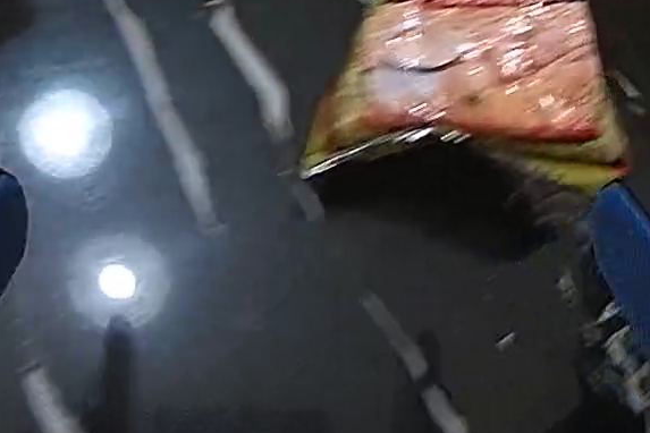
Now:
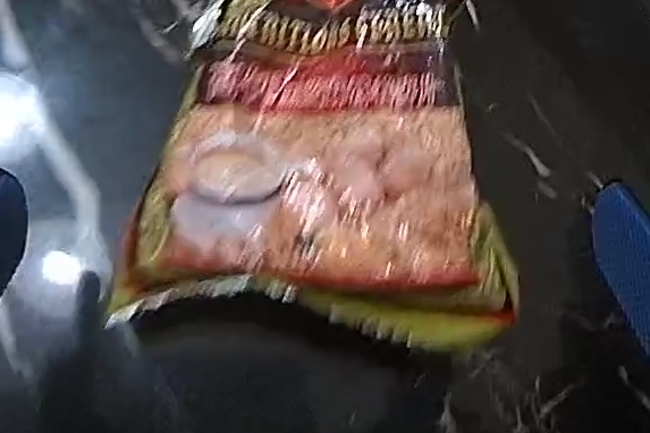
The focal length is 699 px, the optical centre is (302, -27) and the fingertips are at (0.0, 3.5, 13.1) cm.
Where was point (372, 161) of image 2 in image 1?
[522, 41]
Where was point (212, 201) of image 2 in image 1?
[401, 69]
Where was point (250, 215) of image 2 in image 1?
[430, 80]
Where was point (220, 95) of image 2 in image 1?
out of view
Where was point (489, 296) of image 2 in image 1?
[607, 149]
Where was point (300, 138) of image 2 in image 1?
[467, 25]
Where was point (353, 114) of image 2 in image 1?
[506, 9]
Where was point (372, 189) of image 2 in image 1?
[522, 62]
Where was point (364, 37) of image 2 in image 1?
out of view
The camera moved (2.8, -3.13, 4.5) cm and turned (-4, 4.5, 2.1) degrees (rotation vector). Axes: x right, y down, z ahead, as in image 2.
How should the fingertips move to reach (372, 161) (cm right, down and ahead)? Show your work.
In image 1: (522, 41)
Lens distortion: small
With the camera's turn undone = (522, 41) rotated by (4, -4.5, -2.1) degrees = (464, -16)
Disparity in y = -16 - 161 = -177 px
Pixels from centre = -16 - (-27) = 11 px
Depth = (focal length * move down - pixels from centre * move ahead) / disparity = (699 * (-3.13) - 11 * 4.5) / (-177) = (-2187.87 - 49.5) / (-177) = -2237.37 / (-177) = 12.6 cm
Right of the camera = (x - centre x) * depth / focal length = (372 - 302) * 12.6 / 699 = 1.3 cm
Down from the camera = (y - centre y) * depth / focal length = (161 - (-27)) * 12.6 / 699 = 3.4 cm
From the fingertips = (right, down, depth) - fingertips = (1.3, 3.4, 12.6) - (0.0, 3.5, 13.1) = (1.3, -0.1, -0.5) cm
Between the fingers? yes
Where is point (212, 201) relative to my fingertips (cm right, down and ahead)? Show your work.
In image 1: (401, 69)
Lens distortion: small
With the camera's turn undone = (401, 69) rotated by (4, -4.5, -2.1) degrees = (348, 16)
Disparity in y = 16 - 201 = -185 px
Pixels from centre = 16 - (-27) = 43 px
Depth = (focal length * move down - pixels from centre * move ahead) / disparity = (699 * (-3.13) - 43 * 4.5) / (-185) = (-2187.87 - 193.5) / (-185) = -2381.37 / (-185) = 12.9 cm
Right of the camera ~ -1.7 cm
Down from the camera ~ 4.4 cm
From the fingertips = (right, down, depth) - fingertips = (-1.7, 4.4, 12.9) - (0.0, 3.5, 13.1) = (-1.7, 0.9, -0.2) cm
Between the fingers? yes
